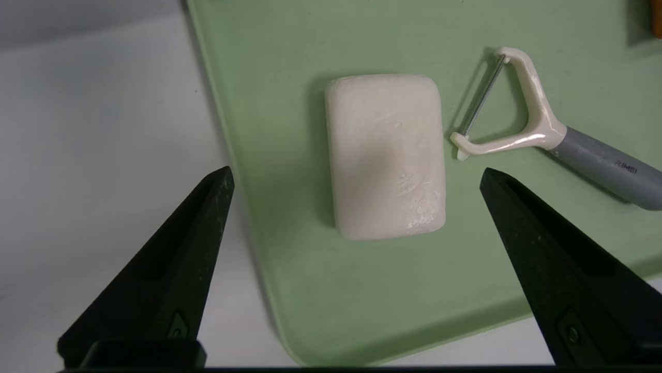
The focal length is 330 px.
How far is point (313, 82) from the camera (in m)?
0.196
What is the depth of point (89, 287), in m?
0.191
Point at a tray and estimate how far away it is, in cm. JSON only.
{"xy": [373, 301], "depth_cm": 20.7}
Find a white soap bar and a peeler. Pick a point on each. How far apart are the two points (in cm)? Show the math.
White soap bar: at (382, 106), depth ~ 17.5 cm
Peeler: at (626, 176), depth ~ 19.5 cm
Difference in the image plane ~ 15.2 cm
Depth difference = 19.5 - 17.5 = 2.0 cm
Total distance = sqrt(difference in the image plane**2 + depth difference**2) = sqrt(15.2**2 + 2.0**2) = 15.3 cm
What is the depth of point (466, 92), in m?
0.205
